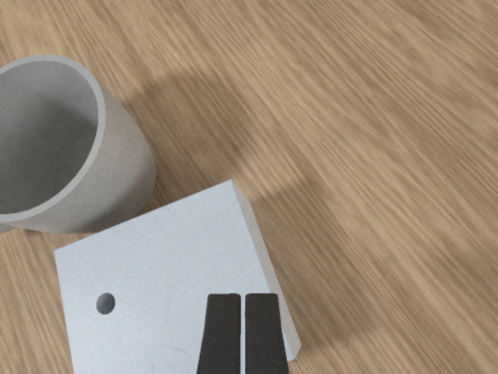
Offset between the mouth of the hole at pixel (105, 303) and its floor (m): 0.014
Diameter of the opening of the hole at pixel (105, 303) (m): 0.009
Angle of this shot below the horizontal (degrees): 70
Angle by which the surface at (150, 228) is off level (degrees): 0
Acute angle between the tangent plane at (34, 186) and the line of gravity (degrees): 10
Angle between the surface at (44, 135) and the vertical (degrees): 8
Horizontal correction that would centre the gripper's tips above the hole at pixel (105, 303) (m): 0.070
